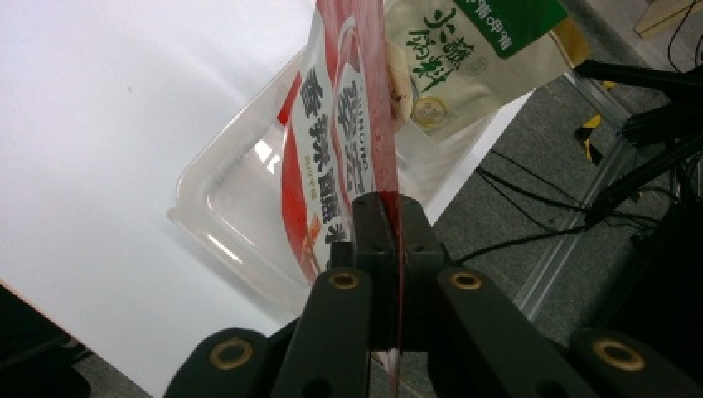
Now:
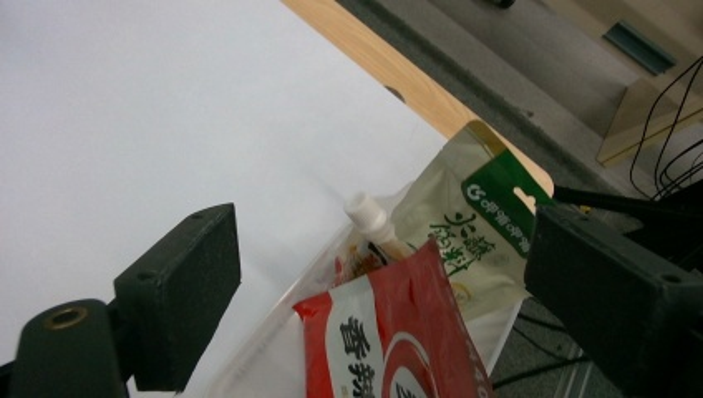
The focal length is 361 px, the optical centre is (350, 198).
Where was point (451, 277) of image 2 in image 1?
[429, 89]
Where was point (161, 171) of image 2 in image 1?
out of view
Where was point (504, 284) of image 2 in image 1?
[481, 94]
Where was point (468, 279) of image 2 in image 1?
[445, 92]
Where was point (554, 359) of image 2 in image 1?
[545, 230]
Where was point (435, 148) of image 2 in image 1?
out of view
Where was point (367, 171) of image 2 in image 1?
out of view
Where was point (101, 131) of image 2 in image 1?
out of view
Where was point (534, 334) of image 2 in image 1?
[529, 207]
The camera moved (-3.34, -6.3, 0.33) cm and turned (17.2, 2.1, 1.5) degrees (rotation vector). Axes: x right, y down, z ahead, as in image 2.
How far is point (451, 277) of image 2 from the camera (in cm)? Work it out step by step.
Match in image 1: (429, 89)
Lens distortion: small
Corrected for the turn = (429, 89) rotated by (-17.2, -2.1, -1.5) degrees = (411, 199)
Shift in y = 199 − 277 = -78 px
Pixels from centre = 199 − 198 = 1 px
Depth = (focal length × move down − pixels from centre × move ahead) / shift = (361 × (-6.3) − 1 × 0.33) / (-78) = (-2274.3 − 0.33) / (-78) = -2274.63 / (-78) = 29.2 cm
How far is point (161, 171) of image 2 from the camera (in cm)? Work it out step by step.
Match in image 1: out of view, so can't triangulate
Depth ≈ 33.5 cm
